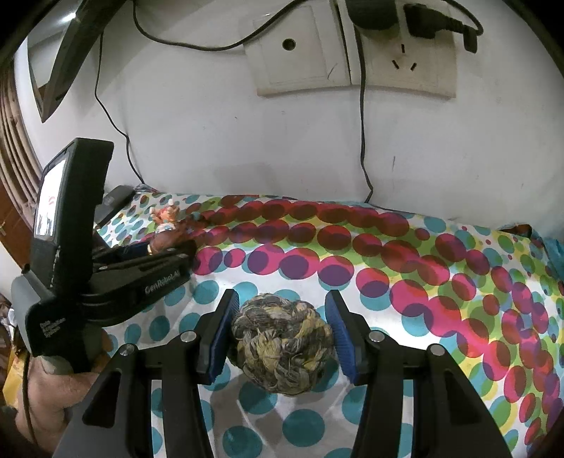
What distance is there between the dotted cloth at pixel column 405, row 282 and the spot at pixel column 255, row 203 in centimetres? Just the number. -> 17.8
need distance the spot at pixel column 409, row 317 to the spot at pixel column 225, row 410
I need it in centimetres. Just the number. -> 13.3
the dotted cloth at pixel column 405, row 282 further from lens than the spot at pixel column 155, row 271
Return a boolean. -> True
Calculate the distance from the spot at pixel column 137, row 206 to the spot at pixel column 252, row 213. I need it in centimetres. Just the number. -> 25.6
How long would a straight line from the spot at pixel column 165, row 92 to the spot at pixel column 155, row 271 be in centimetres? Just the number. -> 22.8
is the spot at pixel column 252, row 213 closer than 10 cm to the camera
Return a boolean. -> False
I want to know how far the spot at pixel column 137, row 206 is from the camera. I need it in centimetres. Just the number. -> 33.3
